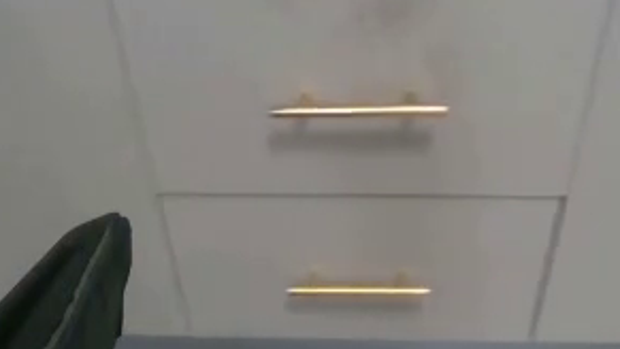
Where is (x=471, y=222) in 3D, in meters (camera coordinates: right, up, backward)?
(0.165, -0.050, -0.706)

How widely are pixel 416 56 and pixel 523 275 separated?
29.1cm

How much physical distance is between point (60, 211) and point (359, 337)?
37.1cm

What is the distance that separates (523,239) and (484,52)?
0.220m

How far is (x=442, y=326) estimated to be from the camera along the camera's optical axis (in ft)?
2.648

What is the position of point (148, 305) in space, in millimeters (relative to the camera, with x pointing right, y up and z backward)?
(-196, -159, -833)

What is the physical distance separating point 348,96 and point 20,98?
0.308 meters

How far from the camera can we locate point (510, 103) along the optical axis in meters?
0.623

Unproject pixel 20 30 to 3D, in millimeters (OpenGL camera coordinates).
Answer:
(-251, 123, -632)

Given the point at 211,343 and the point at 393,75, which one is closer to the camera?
the point at 393,75

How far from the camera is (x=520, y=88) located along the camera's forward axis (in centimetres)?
61.4

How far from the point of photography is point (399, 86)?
2.043 feet

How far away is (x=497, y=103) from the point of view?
2.047ft

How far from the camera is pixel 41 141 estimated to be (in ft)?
2.306

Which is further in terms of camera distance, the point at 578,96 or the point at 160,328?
the point at 160,328

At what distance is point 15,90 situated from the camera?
67.0 cm

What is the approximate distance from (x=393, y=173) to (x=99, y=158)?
29.2cm

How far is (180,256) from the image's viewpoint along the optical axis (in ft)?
2.548

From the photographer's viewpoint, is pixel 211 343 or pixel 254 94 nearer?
pixel 254 94

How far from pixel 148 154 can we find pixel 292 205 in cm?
15.1

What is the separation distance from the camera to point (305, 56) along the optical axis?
24.23 inches
